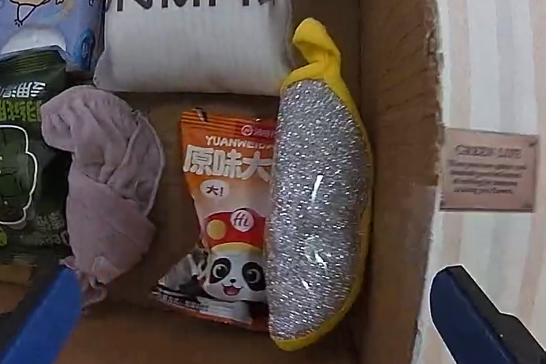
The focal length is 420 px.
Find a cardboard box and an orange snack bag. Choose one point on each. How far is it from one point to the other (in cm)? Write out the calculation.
Cardboard box: at (137, 360), depth ≈ 16.1 cm
Orange snack bag: at (217, 280), depth ≈ 17.7 cm
Gap in the image plane ≈ 4.8 cm
Depth gap = 17.7 − 16.1 = 1.6 cm
Total distance = √(gap in the image plane² + depth gap²) = √(4.8² + 1.6²) = 5.1 cm
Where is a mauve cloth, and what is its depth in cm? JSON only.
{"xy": [114, 148], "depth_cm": 18.5}
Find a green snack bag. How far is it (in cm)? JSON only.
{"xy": [16, 178], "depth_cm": 19.0}
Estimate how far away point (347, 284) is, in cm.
15.5
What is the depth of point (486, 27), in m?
0.214
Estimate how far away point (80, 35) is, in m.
0.198
